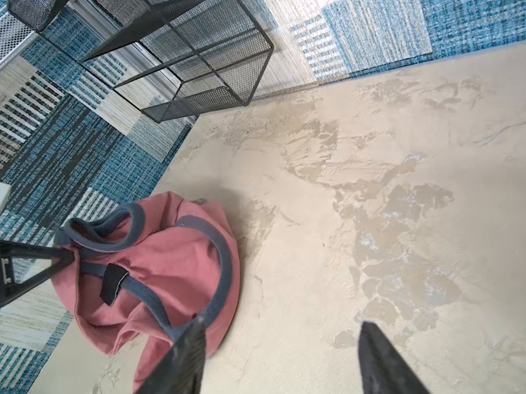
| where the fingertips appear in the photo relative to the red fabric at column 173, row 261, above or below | Below. |
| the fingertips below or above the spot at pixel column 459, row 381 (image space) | Above. |
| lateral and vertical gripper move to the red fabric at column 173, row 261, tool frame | 5.4 inches to the left / 6.9 inches down. |
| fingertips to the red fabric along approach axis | 9.1 inches. |
